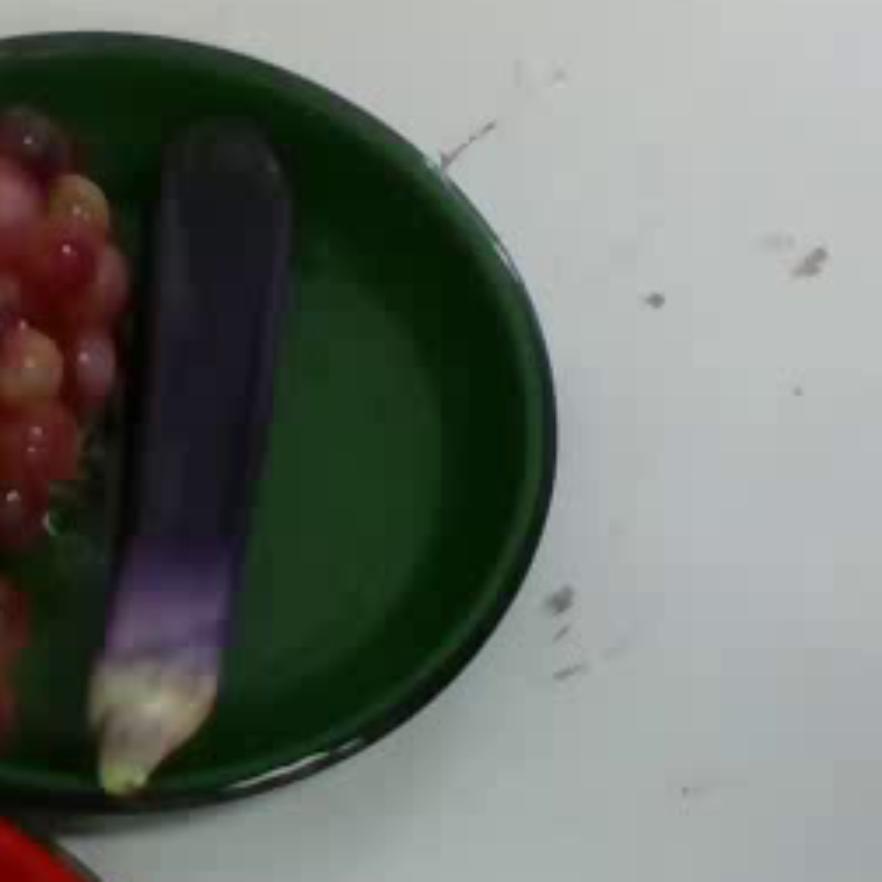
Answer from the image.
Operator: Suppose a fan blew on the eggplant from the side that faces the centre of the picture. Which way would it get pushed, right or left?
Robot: left
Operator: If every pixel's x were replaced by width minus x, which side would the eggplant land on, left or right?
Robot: right
